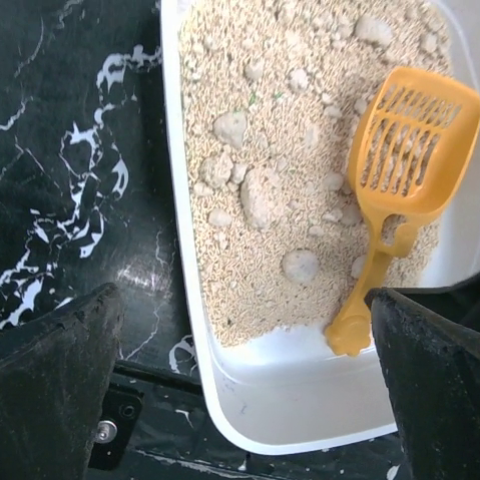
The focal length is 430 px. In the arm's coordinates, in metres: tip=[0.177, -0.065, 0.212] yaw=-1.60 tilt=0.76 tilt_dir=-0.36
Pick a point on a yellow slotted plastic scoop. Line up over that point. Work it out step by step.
Yellow slotted plastic scoop: pixel (421, 120)
Going straight down, the gripper lands at: (190, 242)
Offset right in the image ≈ 0.200 m
Offset up in the image ≈ 0.084 m
Image right, in the arm's axes = (cos(yaw), sin(yaw)) = (cos(-1.60), sin(-1.60)) = (-0.029, -1.000)
Image up, in the arm's axes = (-sin(yaw), cos(yaw)) = (1.000, -0.029)
Move = offset right · image right + offset up · image up = 0.200 · (-0.029, -1.000) + 0.084 · (1.000, -0.029) = (0.078, -0.202) m
New position = tip + move = (0.177, -0.065) + (0.078, -0.202) = (0.255, -0.267) m
Length of the move = √(0.078² + (-0.202)²) = 0.217 m
Lined up to begin with (within 0.02 m)? 0.217 ≥ 0.02, so no
